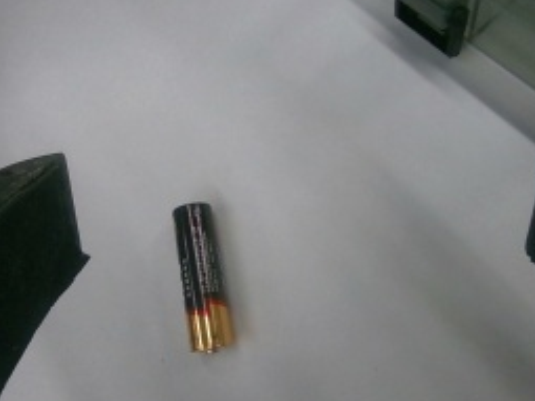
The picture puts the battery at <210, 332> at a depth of 147 millimeters.
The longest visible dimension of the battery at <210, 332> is 49 millimeters.
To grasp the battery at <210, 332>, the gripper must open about 13 millimeters.
